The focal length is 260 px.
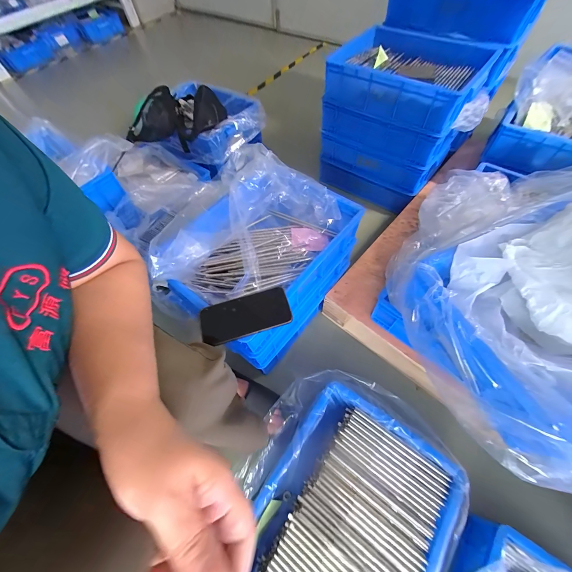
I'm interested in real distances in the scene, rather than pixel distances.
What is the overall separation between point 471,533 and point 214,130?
4.321 ft

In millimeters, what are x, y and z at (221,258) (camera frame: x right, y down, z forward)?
(-152, -66, 617)

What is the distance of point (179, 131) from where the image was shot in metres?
1.002

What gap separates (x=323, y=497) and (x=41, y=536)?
43.2 cm

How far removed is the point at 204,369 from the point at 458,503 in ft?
1.793

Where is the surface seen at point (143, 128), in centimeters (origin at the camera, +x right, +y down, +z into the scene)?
(-54.9, -60.8, 100.7)

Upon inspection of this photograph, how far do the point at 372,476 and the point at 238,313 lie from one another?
42.3 centimetres

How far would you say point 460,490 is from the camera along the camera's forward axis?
0.493 m

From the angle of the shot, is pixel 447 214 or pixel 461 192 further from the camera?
pixel 461 192

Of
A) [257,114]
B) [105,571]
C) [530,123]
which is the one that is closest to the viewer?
[105,571]

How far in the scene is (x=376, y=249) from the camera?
78.4cm

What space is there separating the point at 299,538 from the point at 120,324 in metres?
0.524

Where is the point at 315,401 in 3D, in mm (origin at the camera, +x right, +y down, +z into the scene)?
(66, 260, 587)

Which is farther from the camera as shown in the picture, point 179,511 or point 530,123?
point 530,123

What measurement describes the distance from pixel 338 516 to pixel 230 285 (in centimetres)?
50.0

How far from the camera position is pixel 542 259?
405 millimetres

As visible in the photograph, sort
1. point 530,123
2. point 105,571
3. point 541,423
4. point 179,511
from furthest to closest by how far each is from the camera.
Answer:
1. point 530,123
2. point 541,423
3. point 105,571
4. point 179,511

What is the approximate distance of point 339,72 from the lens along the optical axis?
76.8 centimetres

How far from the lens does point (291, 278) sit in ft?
1.935

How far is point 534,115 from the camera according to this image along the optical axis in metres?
0.687

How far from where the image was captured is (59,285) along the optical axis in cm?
21.8

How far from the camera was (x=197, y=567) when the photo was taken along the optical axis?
0.147 metres
